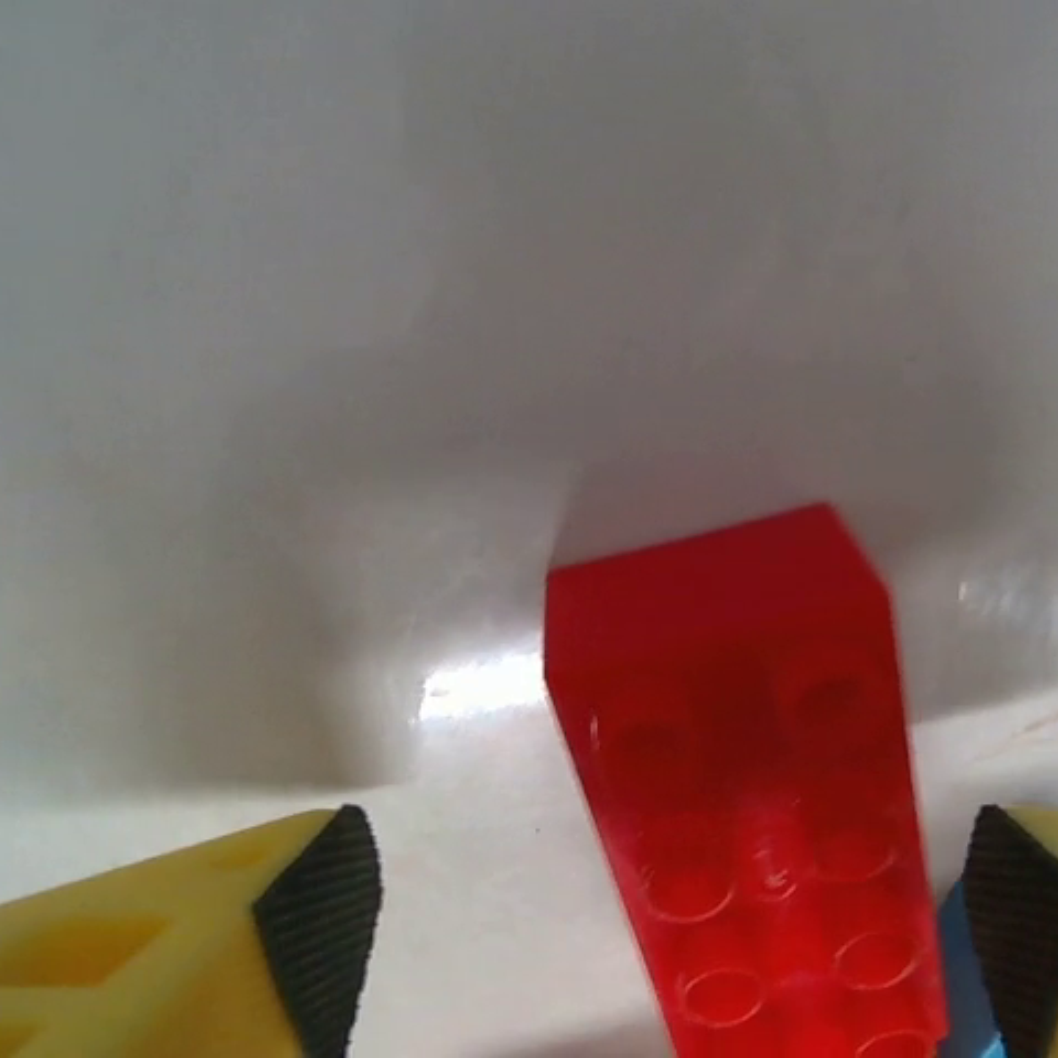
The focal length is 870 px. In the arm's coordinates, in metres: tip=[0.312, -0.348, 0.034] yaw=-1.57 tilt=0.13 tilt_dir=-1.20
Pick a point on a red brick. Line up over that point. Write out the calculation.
Red brick: at (748, 752)
Where the gripper would land: (670, 850)
Error right in the image ≈ 0.006 m
Error up in the image ≈ 0.018 m
Image right, in the arm's axes = (cos(yaw), sin(yaw)) = (cos(-1.57), sin(-1.57)) = (0.001, -1.000)
Image up, in the arm's axes = (-sin(yaw), cos(yaw)) = (1.000, 0.001)
Move = error right × image right + error up × image up = 0.006 × (0.001, -1.000) + 0.018 × (1.000, 0.001) = (0.018, -0.006) m
Target = tip + move = (0.312, -0.348) + (0.018, -0.006) = (0.330, -0.354) m
Length of the move = √(0.018² + (-0.006)²) = 0.019 m
Lined up before the move (within 0.02 m)? 0.019 < 0.02, so yes
